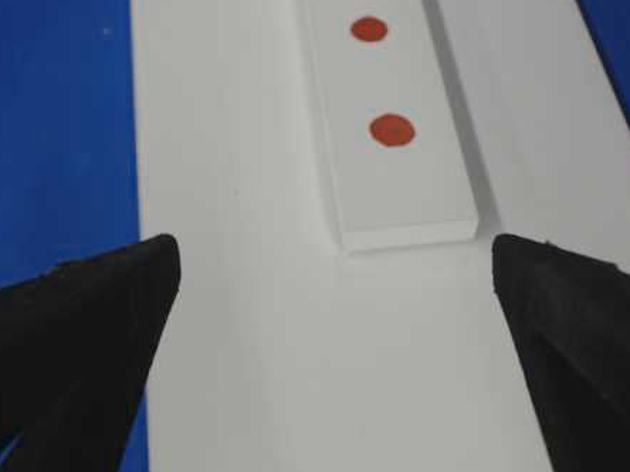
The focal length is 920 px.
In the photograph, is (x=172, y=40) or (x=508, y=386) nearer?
(x=508, y=386)

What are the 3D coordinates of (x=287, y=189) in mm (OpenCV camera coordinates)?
(-12, -21, 407)

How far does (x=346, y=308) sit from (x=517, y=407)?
77mm

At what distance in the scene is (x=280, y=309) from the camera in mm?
375

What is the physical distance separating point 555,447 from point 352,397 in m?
0.22

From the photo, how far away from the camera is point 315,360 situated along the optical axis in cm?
36.1

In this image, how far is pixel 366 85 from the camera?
0.41m

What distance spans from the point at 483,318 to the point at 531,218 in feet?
0.17

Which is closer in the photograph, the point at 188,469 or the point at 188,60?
the point at 188,469

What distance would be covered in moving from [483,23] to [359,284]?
164 mm

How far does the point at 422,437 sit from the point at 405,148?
0.12 m

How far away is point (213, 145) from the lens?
1.390 ft

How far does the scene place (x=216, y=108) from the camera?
1.430ft

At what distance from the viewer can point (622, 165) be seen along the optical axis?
40.5 cm

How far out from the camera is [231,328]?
0.37 m

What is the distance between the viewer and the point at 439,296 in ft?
1.22

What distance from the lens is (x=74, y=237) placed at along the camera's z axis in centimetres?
39.8

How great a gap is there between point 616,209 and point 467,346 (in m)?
0.09

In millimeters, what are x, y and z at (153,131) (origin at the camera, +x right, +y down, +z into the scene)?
(-75, -49, 431)

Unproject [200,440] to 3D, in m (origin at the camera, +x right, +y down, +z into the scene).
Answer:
(-0.042, 0.076, 0.347)
